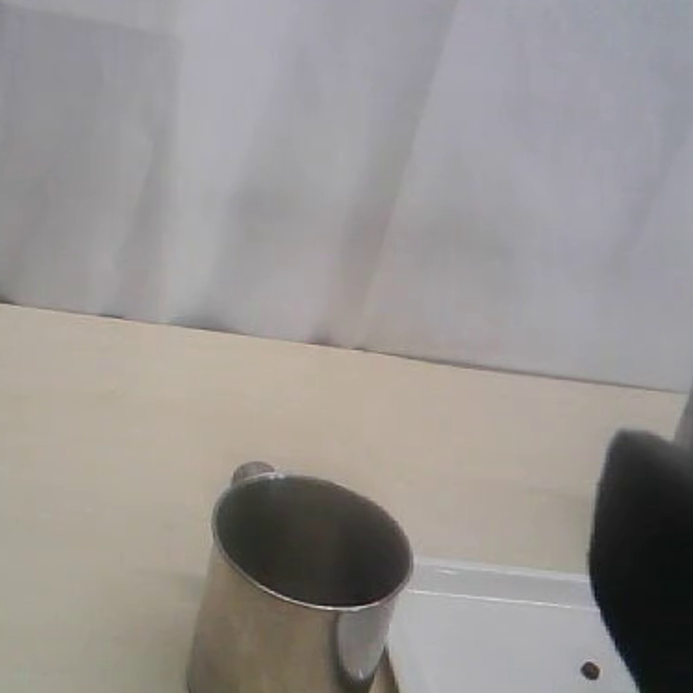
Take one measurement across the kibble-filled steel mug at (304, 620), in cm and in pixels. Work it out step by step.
Physical size ~ 7.3 cm
Opposite edges: (203, 594), (385, 641)
Apparent size = sqrt((385 - 203)**2 + (641 - 594)**2) = 188 px
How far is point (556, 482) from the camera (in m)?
0.60
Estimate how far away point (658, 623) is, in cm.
10.4
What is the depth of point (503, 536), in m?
0.53
